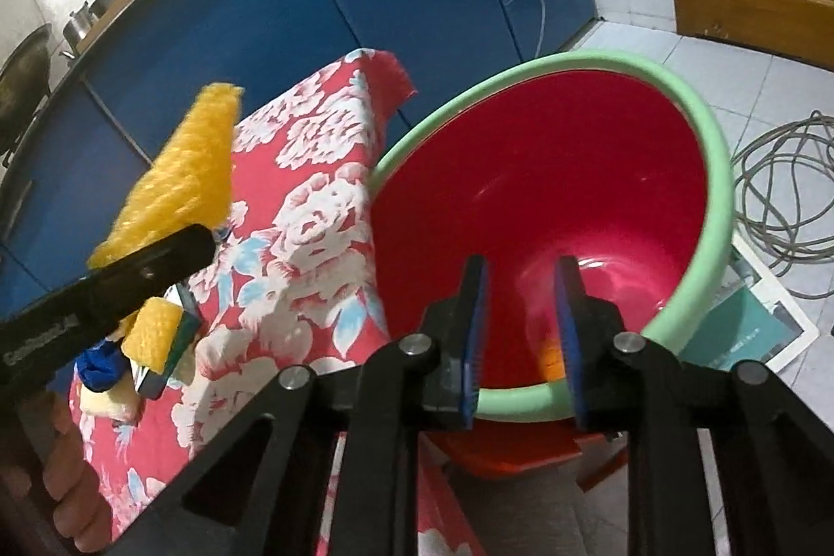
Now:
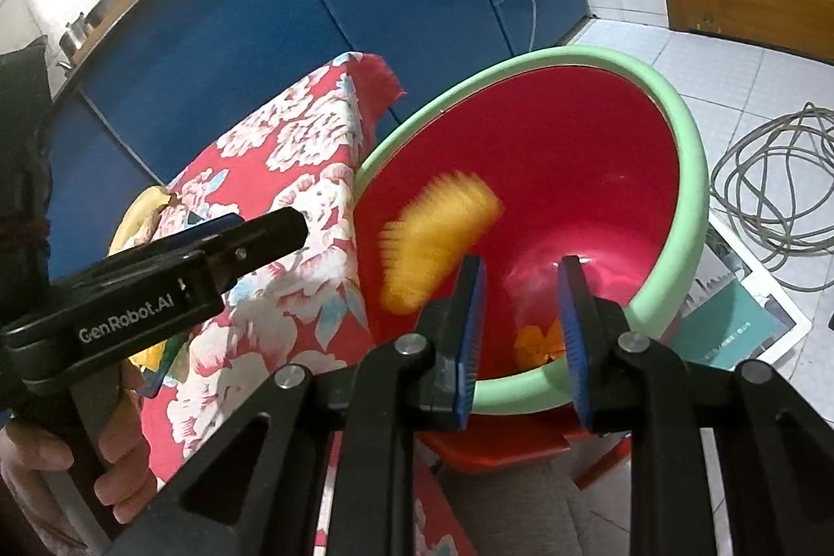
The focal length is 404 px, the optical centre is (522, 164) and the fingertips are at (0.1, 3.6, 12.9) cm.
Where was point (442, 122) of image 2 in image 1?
[459, 122]
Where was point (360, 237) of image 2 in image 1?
[378, 239]
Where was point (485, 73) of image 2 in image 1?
[505, 75]
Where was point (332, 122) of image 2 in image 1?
[346, 120]
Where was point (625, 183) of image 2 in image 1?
[644, 188]
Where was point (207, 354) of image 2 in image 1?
[215, 358]
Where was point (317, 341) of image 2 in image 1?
[335, 347]
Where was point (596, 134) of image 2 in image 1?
[616, 138]
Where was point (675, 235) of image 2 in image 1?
[704, 242]
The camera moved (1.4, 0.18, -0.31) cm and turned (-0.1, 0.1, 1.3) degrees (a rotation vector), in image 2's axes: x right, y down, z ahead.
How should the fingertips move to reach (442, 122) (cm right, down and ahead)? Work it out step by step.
In image 1: (459, 122)
Lens distortion: too large to triangulate
Depth by eye ≈ 32.7 cm
Right of the camera ≈ -6.6 cm
Down from the camera ≈ -3.5 cm
From the fingertips = (right, down, depth) − fingertips = (-6.6, -3.5, 32.7) − (0.1, 3.6, 12.9) = (-6.7, -7.1, 19.8) cm
Is that point where the fingertips would close? no
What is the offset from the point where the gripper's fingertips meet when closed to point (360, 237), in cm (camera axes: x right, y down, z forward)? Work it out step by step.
In image 1: (378, 239)
Lens distortion: too large to triangulate
Depth by eye ≈ 28.1 cm
Right of the camera ≈ -12.0 cm
Down from the camera ≈ 5.4 cm
From the fingertips = (right, down, depth) − fingertips = (-12.0, 5.4, 28.1) − (0.1, 3.6, 12.9) = (-12.1, 1.8, 15.2) cm
Is that point where the fingertips would close? no
